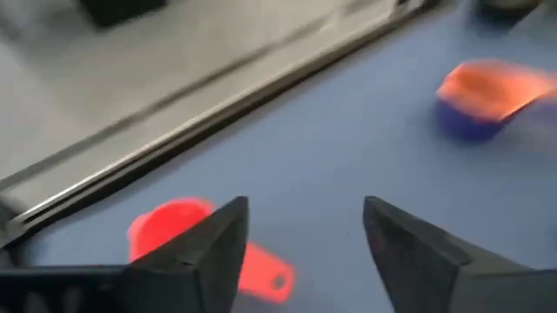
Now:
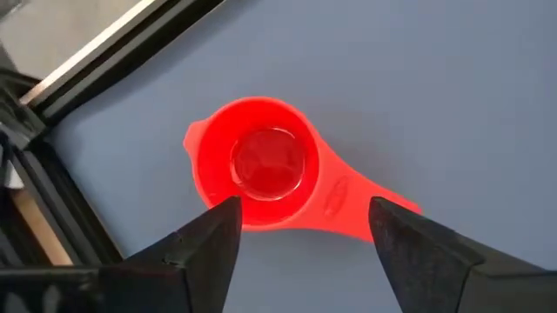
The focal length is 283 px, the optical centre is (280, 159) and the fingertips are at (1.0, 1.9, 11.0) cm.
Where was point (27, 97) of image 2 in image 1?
[15, 215]
